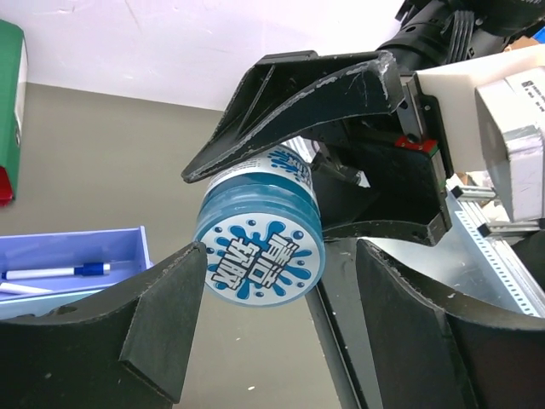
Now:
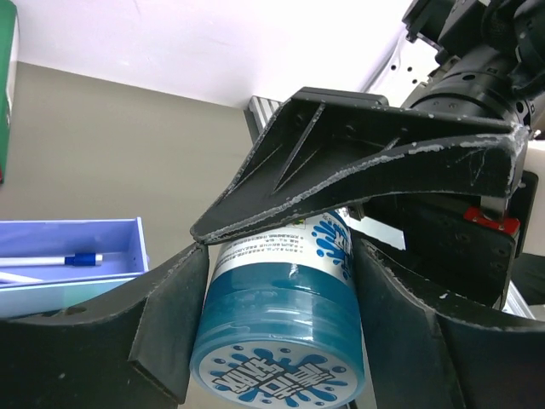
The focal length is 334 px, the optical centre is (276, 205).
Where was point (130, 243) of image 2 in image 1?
[136, 251]
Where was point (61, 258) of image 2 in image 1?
[71, 269]
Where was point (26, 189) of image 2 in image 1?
[37, 204]
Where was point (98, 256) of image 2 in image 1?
[106, 266]
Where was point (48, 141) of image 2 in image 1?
[57, 157]
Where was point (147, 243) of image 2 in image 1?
[154, 251]
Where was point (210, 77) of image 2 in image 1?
[212, 84]
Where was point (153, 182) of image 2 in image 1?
[158, 191]
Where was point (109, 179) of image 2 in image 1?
[115, 190]
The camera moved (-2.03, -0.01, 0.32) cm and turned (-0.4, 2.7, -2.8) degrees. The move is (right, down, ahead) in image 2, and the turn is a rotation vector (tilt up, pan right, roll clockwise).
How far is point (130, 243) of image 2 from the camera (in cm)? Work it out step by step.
Same point in image 1: (136, 251)
Lens distortion: small
Without the rotation = (136, 251) rotated by (0.4, -2.7, 2.8) degrees = (115, 242)
Disparity in x = 115 − 130 = -15 px
Pixels from centre = 115 − 276 = -161 px
Depth = (focal length × move right − pixels from centre × move ahead) ÷ disparity = (334 × (-2.03) − (-161) × 0.32) ÷ (-15) = (-678.02 − (-51.52)) ÷ (-15) = -626.5 ÷ (-15) = 41.8 cm
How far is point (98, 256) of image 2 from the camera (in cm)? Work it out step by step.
Same point in image 1: (106, 266)
Lens distortion: small
Without the rotation = (106, 266) rotated by (0.4, -2.7, 2.8) degrees = (83, 256)
Disparity in x = 83 − 98 = -15 px
Pixels from centre = 83 − 276 = -193 px
Depth = (focal length × move right − pixels from centre × move ahead) ÷ disparity = (334 × (-2.03) − (-193) × 0.32) ÷ (-15) = (-678.02 − (-61.76)) ÷ (-15) = -616.26 ÷ (-15) = 41.1 cm
